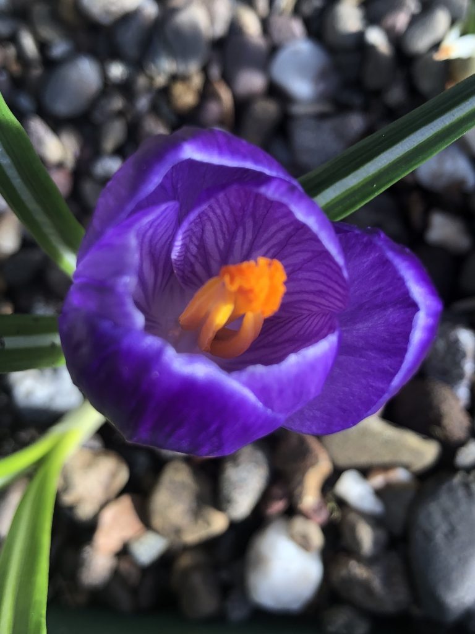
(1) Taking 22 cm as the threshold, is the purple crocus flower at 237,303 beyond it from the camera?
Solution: no
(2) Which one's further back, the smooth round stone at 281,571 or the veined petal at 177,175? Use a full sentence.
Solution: Of the smooth round stone at 281,571 and the veined petal at 177,175, the camera is farther from the smooth round stone.
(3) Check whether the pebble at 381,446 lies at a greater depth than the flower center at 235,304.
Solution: yes
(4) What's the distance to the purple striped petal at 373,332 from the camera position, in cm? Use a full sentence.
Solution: The estimated depth of the purple striped petal at 373,332 from the camera is 13.7 cm.
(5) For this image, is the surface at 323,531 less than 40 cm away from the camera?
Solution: yes
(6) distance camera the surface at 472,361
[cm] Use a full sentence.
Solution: From the lens, the surface at 472,361 is about 23.1 cm away.
